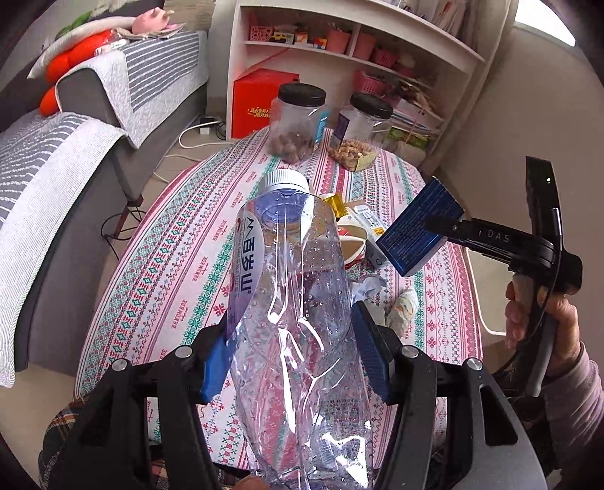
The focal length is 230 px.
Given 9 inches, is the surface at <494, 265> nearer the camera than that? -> nope
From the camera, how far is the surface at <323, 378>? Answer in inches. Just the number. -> 3.2
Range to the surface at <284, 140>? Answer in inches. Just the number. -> 17.6
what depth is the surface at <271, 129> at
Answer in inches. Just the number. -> 17.3
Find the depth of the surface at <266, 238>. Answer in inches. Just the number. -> 4.2
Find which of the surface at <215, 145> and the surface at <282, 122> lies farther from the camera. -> surface at <215, 145>
